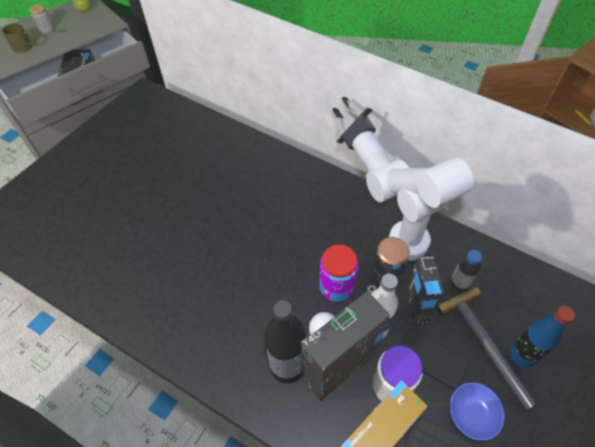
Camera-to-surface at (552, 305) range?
114 centimeters
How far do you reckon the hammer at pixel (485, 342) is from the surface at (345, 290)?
33 centimeters
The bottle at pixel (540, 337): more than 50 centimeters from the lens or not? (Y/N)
Y
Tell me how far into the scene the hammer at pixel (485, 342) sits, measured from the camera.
108 centimeters
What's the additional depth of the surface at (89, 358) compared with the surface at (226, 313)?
92 centimeters
